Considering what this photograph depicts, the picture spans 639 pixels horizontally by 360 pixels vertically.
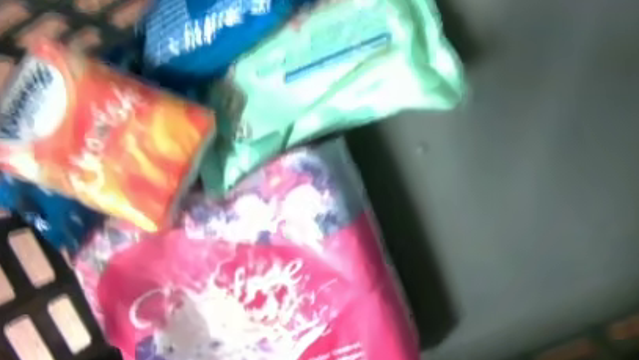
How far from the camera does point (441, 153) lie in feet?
0.821

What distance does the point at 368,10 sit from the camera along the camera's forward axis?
0.678 ft

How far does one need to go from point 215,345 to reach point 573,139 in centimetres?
19.0

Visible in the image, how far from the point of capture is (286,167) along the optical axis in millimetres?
211

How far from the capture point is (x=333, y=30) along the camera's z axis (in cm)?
21.0

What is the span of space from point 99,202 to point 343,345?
0.111 metres

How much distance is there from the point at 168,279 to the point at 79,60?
0.094 m

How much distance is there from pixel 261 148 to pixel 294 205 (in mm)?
28

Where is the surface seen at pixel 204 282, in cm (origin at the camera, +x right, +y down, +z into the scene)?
(-4.8, 4.3, 21.9)

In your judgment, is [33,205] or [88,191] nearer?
[88,191]

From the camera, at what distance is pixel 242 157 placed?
218 millimetres

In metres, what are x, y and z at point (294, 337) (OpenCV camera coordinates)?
(-0.010, 0.065, 0.211)

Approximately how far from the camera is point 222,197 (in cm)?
21.6

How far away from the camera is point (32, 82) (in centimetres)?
20.2

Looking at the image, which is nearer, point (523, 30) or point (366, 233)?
point (366, 233)

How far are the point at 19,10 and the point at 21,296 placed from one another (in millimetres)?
117

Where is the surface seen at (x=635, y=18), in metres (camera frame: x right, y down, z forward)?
(0.148, -0.076, 0.227)

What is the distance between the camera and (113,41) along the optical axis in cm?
25.3

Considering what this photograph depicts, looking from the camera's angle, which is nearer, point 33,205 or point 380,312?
point 380,312

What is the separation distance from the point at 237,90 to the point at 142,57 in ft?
0.164

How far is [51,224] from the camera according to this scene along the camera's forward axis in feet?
0.771
